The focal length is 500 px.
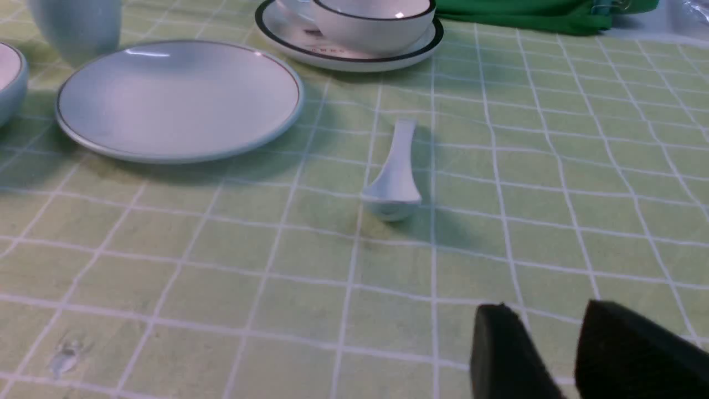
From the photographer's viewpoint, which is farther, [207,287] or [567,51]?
[567,51]

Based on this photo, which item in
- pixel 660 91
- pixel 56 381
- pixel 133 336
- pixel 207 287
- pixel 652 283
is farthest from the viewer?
pixel 660 91

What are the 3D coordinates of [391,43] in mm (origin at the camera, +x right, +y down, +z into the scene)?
(24, -146, 445)

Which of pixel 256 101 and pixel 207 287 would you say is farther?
pixel 256 101

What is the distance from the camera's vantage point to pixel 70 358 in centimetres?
23.6

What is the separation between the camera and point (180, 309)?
26.1 cm

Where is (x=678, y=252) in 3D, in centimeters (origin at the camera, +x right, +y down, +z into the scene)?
(20.3, 2.8, 32.6)

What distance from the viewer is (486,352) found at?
0.304ft

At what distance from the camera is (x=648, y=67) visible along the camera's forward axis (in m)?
0.542

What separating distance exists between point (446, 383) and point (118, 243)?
0.198 meters

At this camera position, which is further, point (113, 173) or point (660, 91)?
point (660, 91)

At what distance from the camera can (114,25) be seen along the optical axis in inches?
16.81

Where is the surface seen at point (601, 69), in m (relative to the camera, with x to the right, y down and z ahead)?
(0.247, -0.145, 0.527)

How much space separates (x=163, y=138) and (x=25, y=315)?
0.152 meters

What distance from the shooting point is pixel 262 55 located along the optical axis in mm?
443

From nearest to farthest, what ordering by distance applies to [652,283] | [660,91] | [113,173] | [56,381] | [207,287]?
[56,381]
[207,287]
[652,283]
[113,173]
[660,91]

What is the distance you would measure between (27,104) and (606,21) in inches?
23.67

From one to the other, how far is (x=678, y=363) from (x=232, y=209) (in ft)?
0.894

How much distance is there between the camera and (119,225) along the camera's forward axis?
30.1 centimetres

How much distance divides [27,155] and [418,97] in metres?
0.304

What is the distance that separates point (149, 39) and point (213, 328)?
0.351 metres

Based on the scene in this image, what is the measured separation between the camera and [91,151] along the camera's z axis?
13.86 inches

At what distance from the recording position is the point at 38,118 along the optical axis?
376mm
